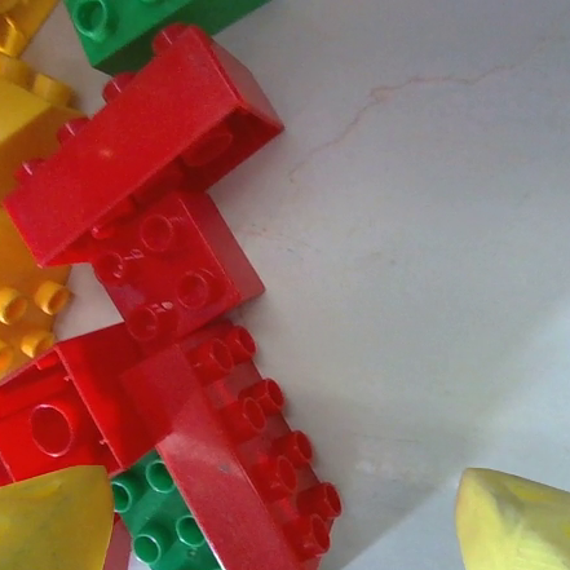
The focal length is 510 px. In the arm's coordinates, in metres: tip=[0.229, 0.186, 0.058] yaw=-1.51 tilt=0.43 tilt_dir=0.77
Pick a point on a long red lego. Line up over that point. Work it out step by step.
Long red lego: pixel (235, 480)
Spot straight below the gripper: (333, 409)
Error right in the picture ≈ -0.017 m
Error up in the picture ≈ -0.008 m
Picture right, in the arm's axes = (cos(yaw), sin(yaw)) = (cos(-1.51), sin(-1.51)) = (0.061, -0.998)
Picture up, in the arm's axes = (-sin(yaw), cos(yaw)) = (0.998, 0.061)
Move = error right · picture right + error up · picture up = -0.017 · (0.061, -0.998) + (-0.008) · (0.998, 0.061) = (-0.009, 0.016) m
New position = tip + move = (0.229, 0.186) + (-0.009, 0.016) = (0.220, 0.202) m
Distance to move = √((-0.009)² + 0.016²) = 0.018 m
Lined up already (within 0.02 m)? 0.018 < 0.02, so yes
